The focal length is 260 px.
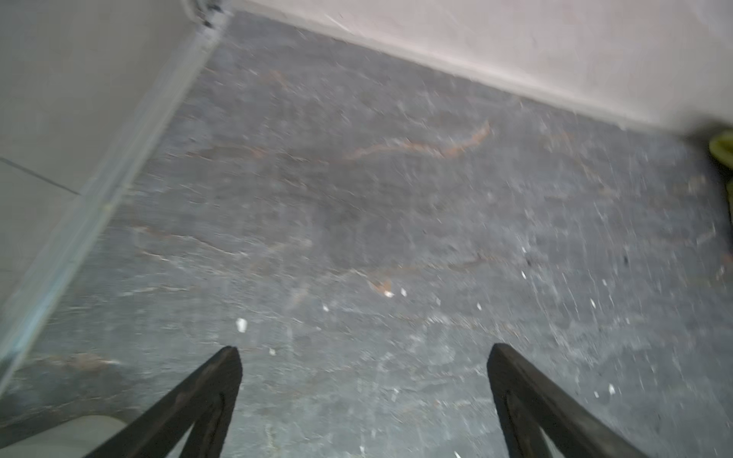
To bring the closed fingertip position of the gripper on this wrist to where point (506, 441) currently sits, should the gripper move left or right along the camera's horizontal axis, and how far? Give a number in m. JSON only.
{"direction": "right", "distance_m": 0.047}

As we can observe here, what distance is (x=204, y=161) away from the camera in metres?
0.265

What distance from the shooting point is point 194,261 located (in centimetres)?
23.4

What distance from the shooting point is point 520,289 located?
0.254 metres

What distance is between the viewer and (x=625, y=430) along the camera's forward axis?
22.5 cm

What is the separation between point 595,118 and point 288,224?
40.4 cm

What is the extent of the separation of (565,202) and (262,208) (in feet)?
1.084

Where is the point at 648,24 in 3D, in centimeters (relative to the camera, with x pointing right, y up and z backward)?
(31.3, 20.1, -28.3)

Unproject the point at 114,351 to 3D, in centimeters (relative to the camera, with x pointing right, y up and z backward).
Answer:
(-20.3, -10.0, -20.6)

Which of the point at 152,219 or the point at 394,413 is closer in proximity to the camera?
the point at 394,413

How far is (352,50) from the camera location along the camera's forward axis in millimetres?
330

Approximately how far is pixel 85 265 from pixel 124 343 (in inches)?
3.00

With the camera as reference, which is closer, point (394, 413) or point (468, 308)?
point (394, 413)

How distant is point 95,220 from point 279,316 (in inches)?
7.76

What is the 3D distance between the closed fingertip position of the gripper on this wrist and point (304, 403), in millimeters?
153

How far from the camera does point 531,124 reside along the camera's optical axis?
321 millimetres

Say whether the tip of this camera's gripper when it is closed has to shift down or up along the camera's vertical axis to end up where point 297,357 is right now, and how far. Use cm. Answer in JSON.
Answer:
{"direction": "down", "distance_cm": 5.9}

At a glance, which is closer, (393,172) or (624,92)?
(393,172)

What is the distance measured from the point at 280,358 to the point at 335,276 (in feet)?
0.256

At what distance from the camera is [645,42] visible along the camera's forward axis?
0.298m

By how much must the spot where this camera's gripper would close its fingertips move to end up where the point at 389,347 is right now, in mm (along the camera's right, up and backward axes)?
(21, -56, -133)

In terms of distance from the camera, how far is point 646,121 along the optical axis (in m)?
0.341

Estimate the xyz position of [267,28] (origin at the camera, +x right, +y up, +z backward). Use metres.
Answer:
(-0.127, 0.227, -0.329)

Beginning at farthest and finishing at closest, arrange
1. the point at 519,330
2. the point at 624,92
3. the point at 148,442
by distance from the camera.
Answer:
1. the point at 624,92
2. the point at 519,330
3. the point at 148,442

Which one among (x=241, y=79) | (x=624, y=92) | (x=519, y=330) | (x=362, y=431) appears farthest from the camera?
(x=624, y=92)

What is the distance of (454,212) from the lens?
27.3cm

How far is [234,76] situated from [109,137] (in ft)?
0.523
